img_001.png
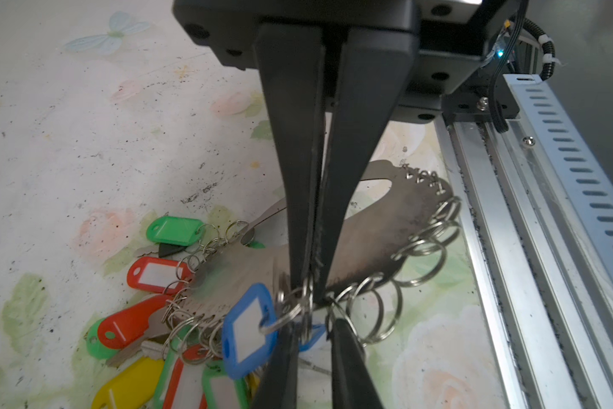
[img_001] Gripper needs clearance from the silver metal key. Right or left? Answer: Right.
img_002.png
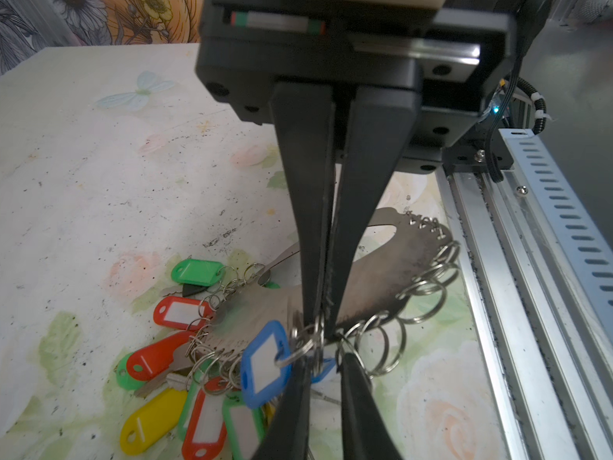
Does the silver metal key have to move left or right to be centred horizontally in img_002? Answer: Right.
